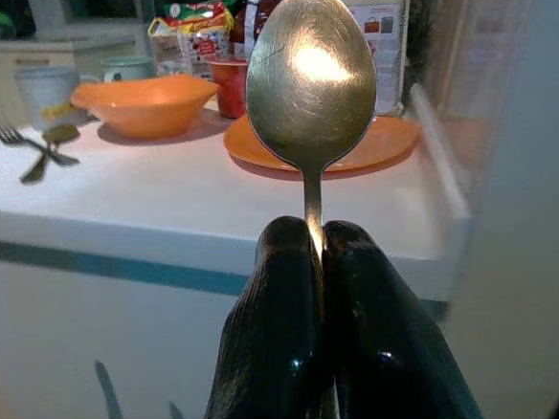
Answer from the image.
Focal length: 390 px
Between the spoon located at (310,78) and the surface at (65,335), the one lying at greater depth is the surface at (65,335).
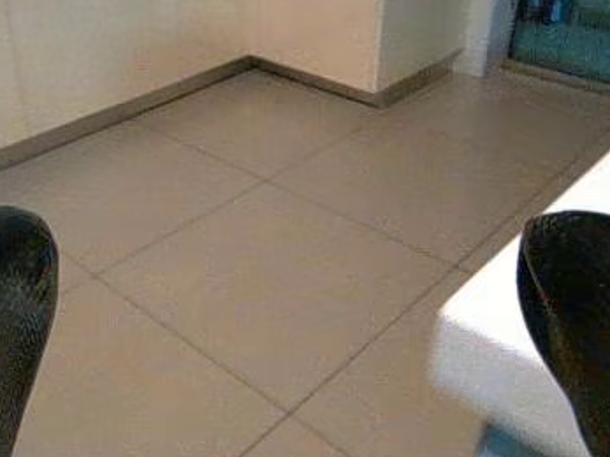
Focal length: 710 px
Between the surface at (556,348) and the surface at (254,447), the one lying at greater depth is the surface at (254,447).
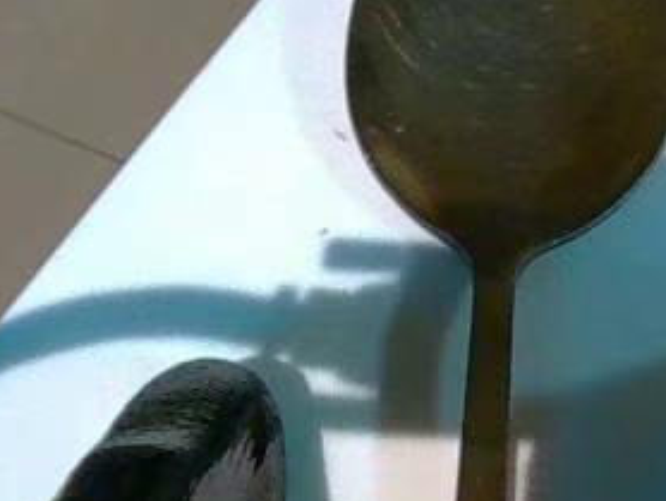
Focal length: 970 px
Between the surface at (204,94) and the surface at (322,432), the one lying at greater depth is the surface at (204,94).
